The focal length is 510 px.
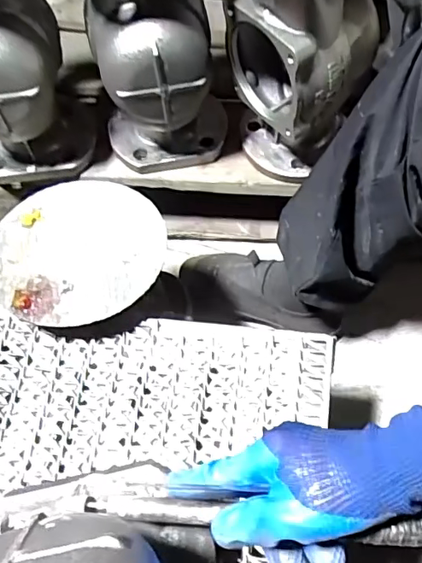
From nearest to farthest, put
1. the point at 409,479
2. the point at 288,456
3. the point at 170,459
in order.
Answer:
the point at 409,479
the point at 288,456
the point at 170,459

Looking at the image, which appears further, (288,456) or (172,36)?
(172,36)

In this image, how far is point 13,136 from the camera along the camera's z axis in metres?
0.63

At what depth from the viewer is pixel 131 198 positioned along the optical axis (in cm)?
54.3

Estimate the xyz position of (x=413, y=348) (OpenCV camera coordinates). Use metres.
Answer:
(0.285, 0.095, 0.685)

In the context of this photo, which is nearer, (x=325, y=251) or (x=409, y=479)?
(x=409, y=479)

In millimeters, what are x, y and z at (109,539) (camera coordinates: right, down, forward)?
(-45, 115, 228)

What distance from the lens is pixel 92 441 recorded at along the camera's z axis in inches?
17.93

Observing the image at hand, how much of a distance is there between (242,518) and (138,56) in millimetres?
442

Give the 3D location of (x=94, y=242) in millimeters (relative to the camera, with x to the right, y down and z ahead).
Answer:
(-110, -37, 516)

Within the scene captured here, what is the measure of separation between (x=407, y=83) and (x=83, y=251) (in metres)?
0.32

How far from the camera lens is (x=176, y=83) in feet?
1.89

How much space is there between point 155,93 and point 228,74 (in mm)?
243

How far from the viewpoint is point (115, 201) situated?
542 millimetres

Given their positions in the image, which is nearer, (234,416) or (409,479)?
(409,479)

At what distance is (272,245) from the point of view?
793 mm

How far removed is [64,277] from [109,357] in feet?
0.28

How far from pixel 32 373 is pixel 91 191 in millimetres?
191

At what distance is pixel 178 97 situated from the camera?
1.937 feet

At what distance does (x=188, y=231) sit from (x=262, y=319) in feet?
0.63

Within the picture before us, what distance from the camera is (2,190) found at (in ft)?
2.40

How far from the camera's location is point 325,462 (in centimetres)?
28.2

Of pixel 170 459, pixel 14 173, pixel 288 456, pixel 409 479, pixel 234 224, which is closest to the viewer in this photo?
pixel 409 479
